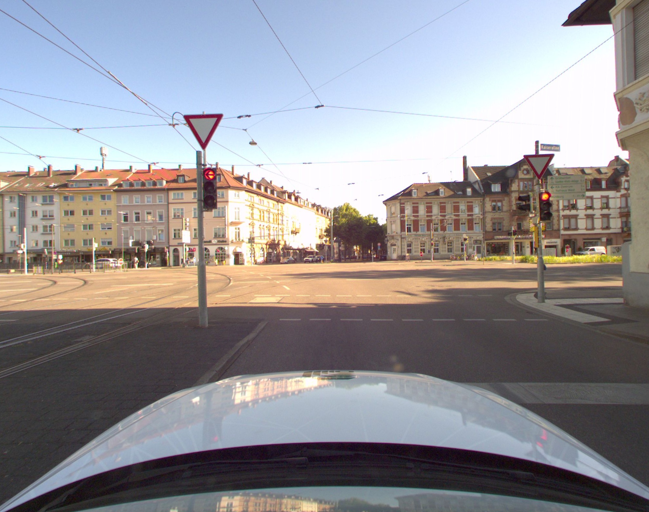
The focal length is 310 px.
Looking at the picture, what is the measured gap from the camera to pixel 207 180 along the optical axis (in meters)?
6.31

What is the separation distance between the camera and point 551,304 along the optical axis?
8.65 m

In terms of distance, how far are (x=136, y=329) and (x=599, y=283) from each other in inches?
666

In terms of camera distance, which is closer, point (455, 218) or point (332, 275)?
point (332, 275)

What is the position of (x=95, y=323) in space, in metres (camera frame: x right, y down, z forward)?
(-5.00, 1.44, 6.86)

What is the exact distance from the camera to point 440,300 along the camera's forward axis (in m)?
9.61

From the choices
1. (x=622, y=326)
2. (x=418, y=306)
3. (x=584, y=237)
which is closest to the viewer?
(x=622, y=326)

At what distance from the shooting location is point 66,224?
58386 millimetres

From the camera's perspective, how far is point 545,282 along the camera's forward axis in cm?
1438

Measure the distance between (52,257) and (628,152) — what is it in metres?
73.3

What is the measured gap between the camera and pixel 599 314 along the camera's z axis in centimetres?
713

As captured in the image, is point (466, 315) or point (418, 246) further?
point (418, 246)

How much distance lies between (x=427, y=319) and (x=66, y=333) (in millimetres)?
7260

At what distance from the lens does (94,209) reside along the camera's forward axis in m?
58.3

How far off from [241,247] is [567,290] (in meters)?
53.9

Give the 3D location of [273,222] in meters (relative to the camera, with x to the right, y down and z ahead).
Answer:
(-11.70, -7.60, 71.91)

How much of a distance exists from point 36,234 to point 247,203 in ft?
129

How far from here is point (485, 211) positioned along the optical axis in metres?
57.2

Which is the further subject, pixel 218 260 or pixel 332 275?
pixel 218 260

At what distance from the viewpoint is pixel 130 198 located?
5824 cm

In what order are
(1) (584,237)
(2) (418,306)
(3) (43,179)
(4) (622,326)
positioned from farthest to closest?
(3) (43,179) → (1) (584,237) → (2) (418,306) → (4) (622,326)

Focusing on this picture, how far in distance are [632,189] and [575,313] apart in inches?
128

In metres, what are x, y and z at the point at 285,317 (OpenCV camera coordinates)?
(-0.91, 1.42, 7.37)
